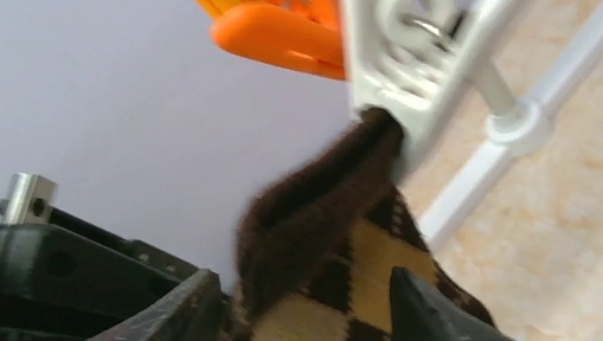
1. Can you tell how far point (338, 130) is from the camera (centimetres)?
The estimated depth of point (338, 130) from the camera is 68.2 cm.
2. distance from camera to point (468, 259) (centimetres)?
Point (468, 259) sits 46.9 cm from the camera.
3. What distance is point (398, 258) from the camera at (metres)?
Point (398, 258) has a depth from the camera of 0.167 m.
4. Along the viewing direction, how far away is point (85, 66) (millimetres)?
The z-distance from the camera to point (85, 66) is 552 mm.
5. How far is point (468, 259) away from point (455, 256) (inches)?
The segment joining point (468, 259) and point (455, 256) has a length of 0.6 in.
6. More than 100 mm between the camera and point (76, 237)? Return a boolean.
true
